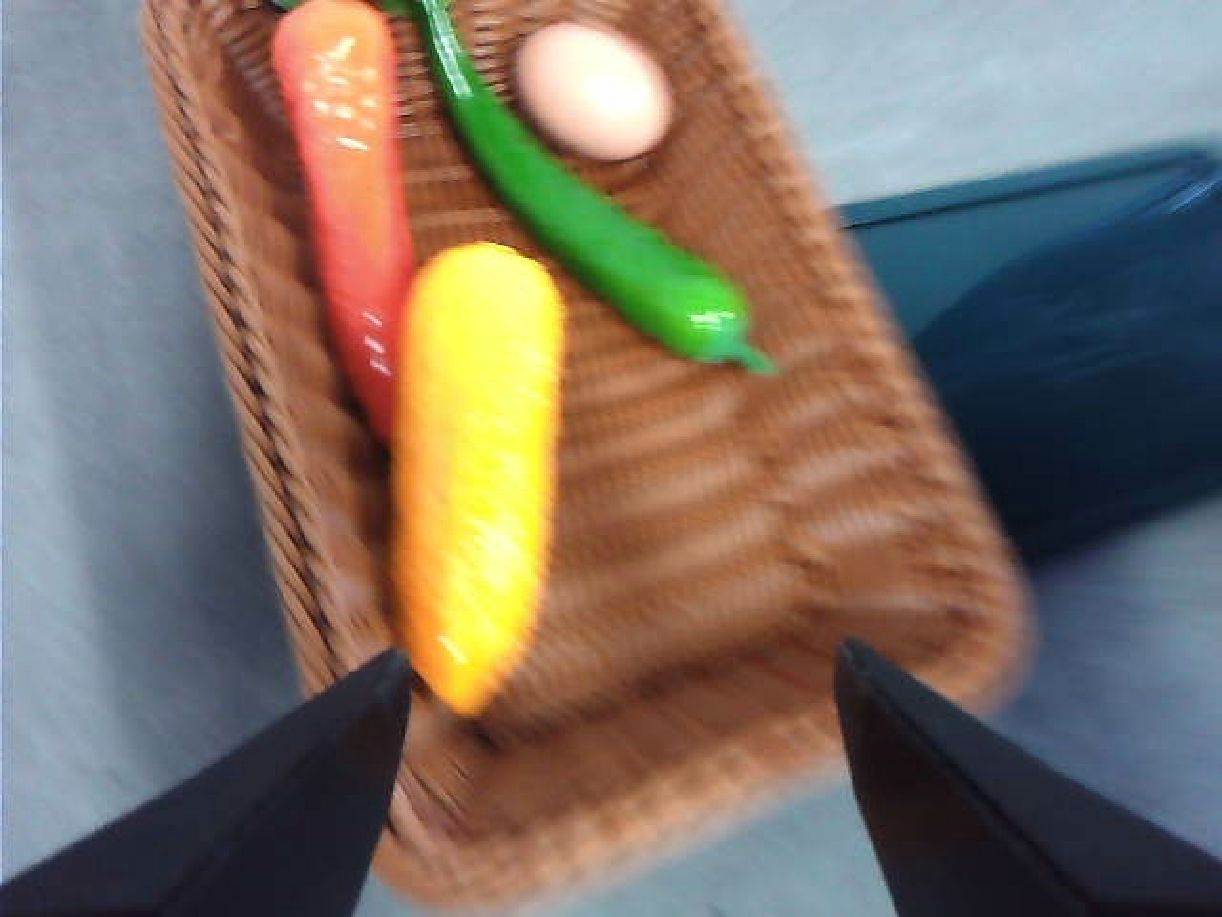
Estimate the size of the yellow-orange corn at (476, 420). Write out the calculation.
Real span ≈ 14.0 cm
Endpoints: (460, 711), (487, 244)
Span in pixels = √((487 − 460)² + (711 − 244)²) = 468 px
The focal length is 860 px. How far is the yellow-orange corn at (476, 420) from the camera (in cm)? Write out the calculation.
Distance = focal length × real span / span in pixels = 860 × 14.0 / 468 = 25.7 cm
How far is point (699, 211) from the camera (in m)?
0.331
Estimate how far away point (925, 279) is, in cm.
37.5
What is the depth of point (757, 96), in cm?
31.3
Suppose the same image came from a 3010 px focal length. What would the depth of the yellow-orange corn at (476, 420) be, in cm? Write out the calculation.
Distance = focal length × real span / span in pixels = 3010 × 14.0 / 468 = 90.0 cm
